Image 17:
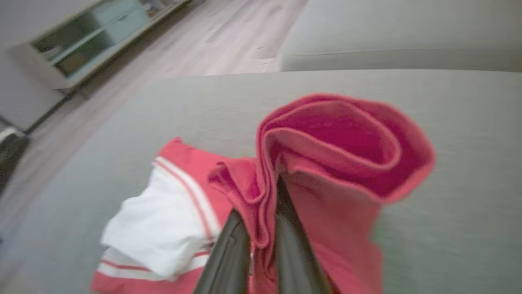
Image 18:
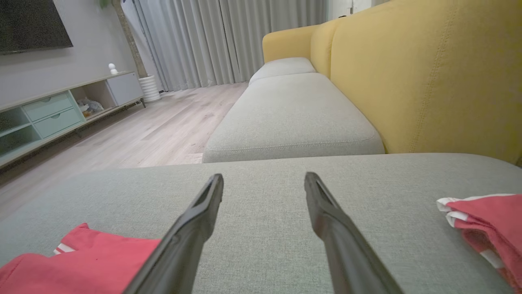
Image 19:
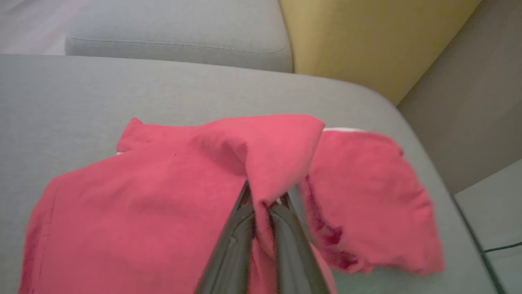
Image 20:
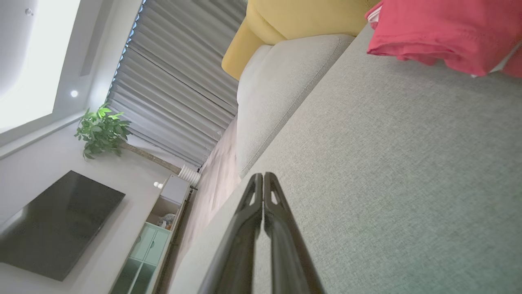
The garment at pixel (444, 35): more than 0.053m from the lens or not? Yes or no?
Yes
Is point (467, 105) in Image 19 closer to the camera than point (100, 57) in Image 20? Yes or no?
Yes
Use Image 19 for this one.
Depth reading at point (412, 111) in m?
0.541m
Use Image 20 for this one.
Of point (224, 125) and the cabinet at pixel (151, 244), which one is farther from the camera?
Point (224, 125)
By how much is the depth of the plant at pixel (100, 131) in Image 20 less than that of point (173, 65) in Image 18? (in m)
0.731m
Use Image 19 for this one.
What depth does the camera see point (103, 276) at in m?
0.135m
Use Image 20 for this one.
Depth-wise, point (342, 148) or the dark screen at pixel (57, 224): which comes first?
Point (342, 148)
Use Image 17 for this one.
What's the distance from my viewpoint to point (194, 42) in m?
1.700m
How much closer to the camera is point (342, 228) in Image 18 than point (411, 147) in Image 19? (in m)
0.236m
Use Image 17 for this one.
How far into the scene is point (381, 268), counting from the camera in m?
0.155m
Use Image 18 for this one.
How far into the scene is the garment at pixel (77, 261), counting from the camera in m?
0.231m
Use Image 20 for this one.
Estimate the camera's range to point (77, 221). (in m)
2.116m
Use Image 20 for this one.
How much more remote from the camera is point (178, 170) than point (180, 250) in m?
1.205m
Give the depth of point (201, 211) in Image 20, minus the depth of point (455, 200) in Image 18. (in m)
2.132m
